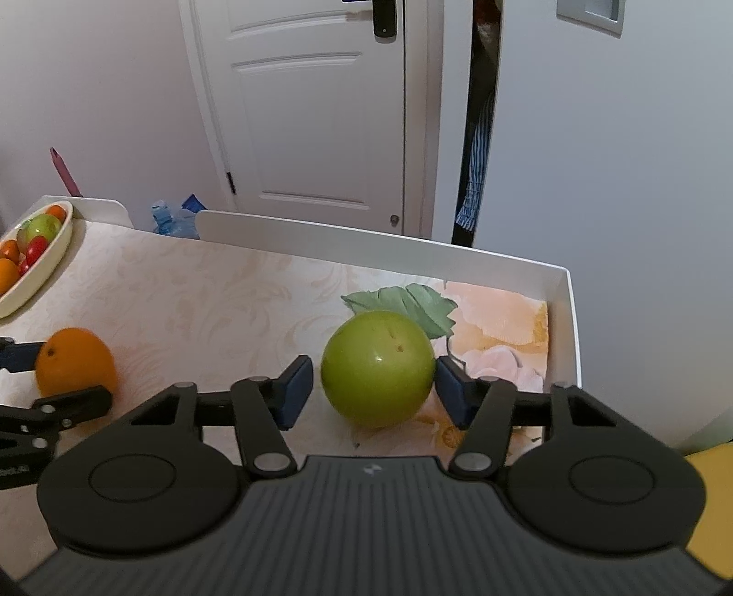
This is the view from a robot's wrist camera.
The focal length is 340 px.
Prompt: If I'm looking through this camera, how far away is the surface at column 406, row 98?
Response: I'd estimate 924 millimetres.

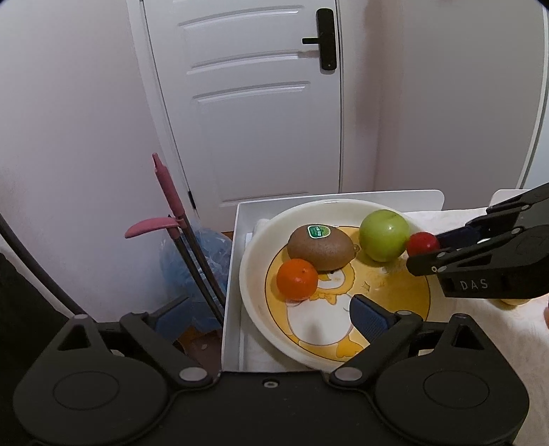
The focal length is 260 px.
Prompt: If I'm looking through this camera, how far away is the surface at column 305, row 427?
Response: I'd estimate 41 millimetres.

